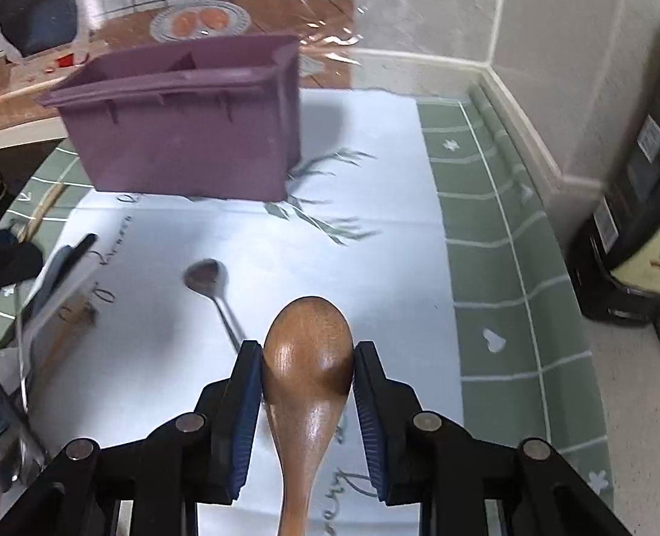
Input: Need depth of pixel x=183, y=133 from the camera.
Output: 0.224 meters.
Input: How far does the camera sit from pixel x=452, y=28?
Output: 0.309 meters.
Input: What's the z-distance of pixel x=613, y=130 from the camera?
Output: 0.177 meters.
